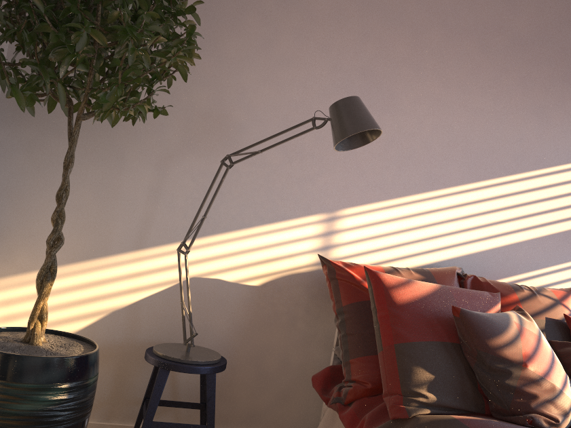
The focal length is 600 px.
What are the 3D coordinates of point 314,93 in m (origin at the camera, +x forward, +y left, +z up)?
(2.86, -0.14, 0.57)

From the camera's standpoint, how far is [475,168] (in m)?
3.07

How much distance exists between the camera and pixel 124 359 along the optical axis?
8.81 feet

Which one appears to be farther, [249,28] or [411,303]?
[249,28]

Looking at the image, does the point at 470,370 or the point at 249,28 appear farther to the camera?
the point at 249,28

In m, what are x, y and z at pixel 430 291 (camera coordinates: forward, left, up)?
(2.43, -0.59, -0.32)

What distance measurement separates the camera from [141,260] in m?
2.69

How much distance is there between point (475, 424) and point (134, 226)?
162 centimetres

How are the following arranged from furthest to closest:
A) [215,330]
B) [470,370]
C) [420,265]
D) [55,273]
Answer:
[420,265]
[215,330]
[470,370]
[55,273]

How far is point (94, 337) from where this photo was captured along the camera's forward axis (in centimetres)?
265

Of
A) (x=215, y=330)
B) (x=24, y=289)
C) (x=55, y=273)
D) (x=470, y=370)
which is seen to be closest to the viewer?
(x=55, y=273)

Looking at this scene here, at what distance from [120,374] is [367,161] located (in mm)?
1516

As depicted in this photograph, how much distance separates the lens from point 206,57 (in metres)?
2.74

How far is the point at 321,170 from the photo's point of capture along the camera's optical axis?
2878mm

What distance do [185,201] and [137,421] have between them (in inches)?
38.6

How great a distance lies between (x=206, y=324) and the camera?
9.07 ft

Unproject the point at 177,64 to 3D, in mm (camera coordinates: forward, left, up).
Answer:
(2054, 361, 502)

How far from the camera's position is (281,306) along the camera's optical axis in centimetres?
285

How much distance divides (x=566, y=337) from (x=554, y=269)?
569 millimetres

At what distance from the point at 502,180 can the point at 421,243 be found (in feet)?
1.84

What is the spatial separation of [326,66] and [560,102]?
131cm

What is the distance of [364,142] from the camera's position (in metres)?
2.36

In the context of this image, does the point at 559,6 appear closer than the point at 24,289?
No
